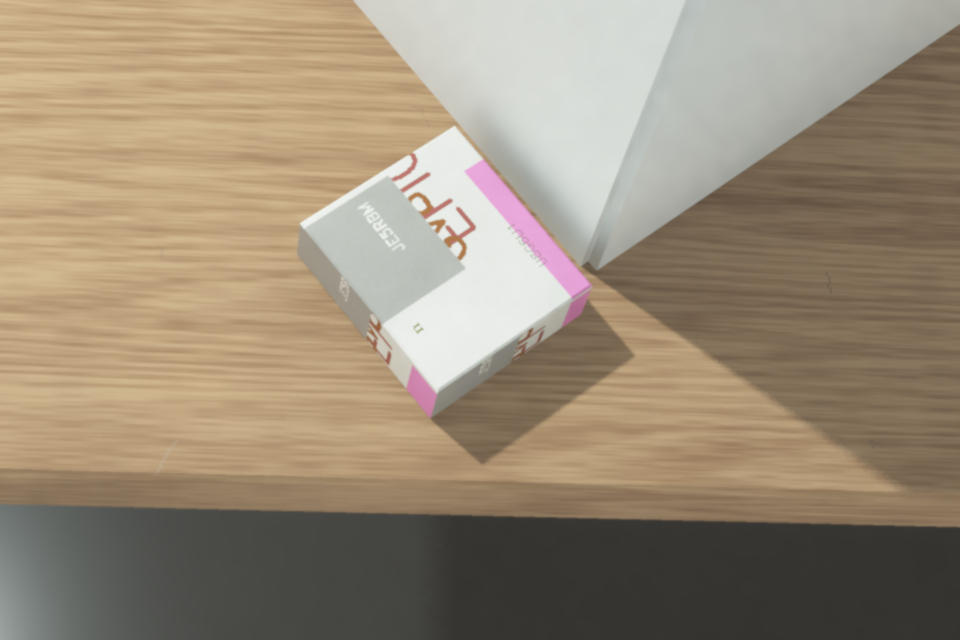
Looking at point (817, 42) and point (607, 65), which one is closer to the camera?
point (607, 65)

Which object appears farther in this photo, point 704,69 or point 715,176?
point 715,176

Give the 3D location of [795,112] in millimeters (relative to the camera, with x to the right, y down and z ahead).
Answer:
(109, -72, 690)

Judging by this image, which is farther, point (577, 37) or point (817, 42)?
point (817, 42)

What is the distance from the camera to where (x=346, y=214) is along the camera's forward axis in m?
0.653

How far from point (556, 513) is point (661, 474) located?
0.040 m

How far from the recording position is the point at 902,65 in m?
0.735

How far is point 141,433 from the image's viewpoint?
2.090 ft

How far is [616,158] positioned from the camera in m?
0.618

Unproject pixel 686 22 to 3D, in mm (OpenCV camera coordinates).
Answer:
(57, -82, 549)

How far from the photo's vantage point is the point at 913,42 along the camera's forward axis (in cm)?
72.2

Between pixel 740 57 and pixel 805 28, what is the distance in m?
0.033

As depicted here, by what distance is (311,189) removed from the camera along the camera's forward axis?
682mm

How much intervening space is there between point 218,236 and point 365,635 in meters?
0.798

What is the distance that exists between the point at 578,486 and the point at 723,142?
12.3 centimetres

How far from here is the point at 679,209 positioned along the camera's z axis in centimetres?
69.1

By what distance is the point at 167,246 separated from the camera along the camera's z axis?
66.6 cm

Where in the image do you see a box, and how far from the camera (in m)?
[442,270], 0.649 m
